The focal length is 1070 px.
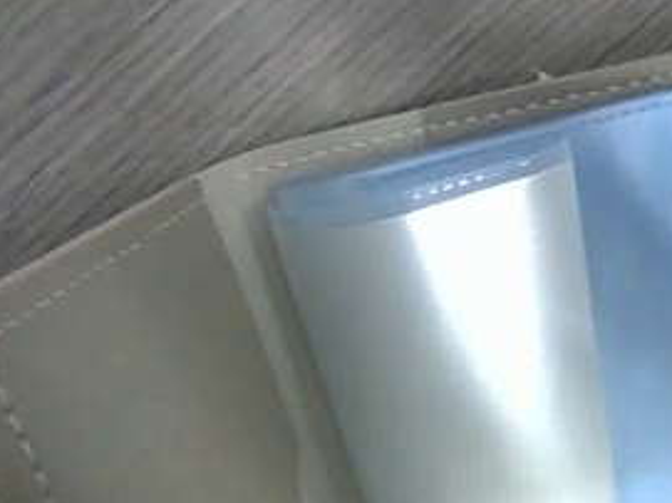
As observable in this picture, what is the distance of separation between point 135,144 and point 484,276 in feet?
0.183

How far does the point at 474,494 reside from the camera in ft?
0.499

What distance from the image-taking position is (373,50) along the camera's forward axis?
0.167 metres

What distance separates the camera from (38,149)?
16.3 cm

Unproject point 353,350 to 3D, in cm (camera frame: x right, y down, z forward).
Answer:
(0.3, 1.4, 15.2)

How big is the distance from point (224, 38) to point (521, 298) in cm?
5.8

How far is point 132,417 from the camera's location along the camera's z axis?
4.47 inches

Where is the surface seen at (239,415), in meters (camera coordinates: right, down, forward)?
(-0.012, 0.021, 0.142)

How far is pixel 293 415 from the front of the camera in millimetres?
161

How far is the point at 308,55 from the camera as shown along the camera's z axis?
0.166 meters

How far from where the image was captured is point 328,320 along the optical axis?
0.153 metres

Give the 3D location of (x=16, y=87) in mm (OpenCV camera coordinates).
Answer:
(-44, -23, 161)

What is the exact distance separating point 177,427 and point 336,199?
44mm

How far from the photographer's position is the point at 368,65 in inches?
6.58

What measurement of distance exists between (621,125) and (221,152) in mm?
60

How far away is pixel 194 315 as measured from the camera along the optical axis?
13.9 centimetres
